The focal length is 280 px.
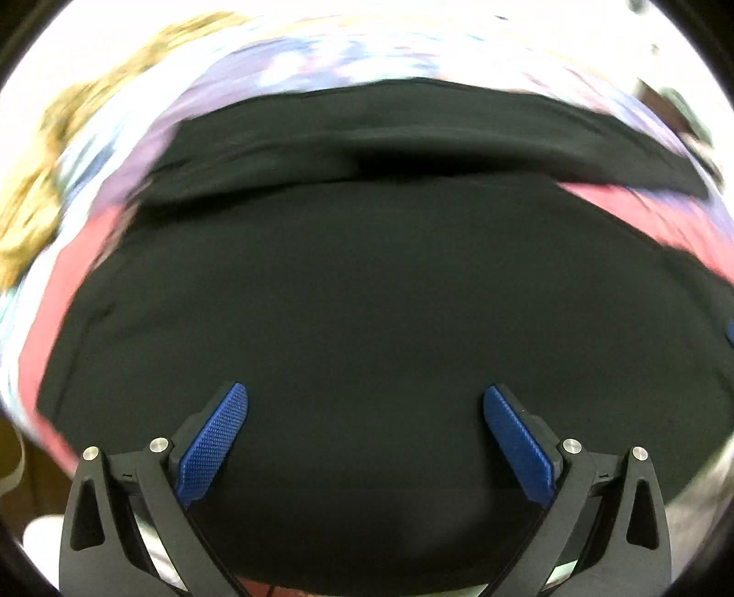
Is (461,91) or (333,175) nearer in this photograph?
(333,175)

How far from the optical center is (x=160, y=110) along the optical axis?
0.29 meters

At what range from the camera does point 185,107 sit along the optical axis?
10.79 inches

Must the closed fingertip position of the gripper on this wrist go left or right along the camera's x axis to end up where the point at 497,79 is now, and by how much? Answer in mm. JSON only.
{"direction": "right", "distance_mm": 180}

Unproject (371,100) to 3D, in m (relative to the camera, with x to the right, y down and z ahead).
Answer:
(0.008, -0.192, 0.219)

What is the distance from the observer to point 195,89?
0.998 ft

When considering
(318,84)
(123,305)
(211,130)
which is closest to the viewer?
(123,305)

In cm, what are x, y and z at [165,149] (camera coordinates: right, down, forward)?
(-21.0, -16.3, 21.4)

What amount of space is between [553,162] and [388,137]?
12.5cm

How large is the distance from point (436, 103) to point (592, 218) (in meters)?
0.17

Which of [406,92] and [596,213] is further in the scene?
[406,92]

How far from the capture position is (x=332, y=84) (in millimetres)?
255

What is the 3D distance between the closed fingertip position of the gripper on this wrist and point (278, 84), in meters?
0.35

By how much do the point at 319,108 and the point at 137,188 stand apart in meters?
0.19

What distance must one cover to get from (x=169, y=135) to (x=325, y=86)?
0.645 feet

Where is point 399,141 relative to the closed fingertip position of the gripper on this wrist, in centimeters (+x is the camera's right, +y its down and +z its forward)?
(2.2, -13.3, 2.2)

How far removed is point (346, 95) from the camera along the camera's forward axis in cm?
23.0

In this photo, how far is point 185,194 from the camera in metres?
0.15

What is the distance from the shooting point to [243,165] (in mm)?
162

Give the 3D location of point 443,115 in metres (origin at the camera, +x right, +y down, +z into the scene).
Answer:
(0.068, -0.158, 0.194)

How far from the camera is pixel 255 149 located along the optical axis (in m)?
0.17

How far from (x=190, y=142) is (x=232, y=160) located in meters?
0.09

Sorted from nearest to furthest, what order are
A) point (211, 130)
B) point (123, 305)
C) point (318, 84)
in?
point (123, 305) < point (211, 130) < point (318, 84)

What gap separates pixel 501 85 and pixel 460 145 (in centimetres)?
23.7

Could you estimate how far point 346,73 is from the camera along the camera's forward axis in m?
0.27

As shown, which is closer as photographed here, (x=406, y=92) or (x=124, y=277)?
(x=124, y=277)
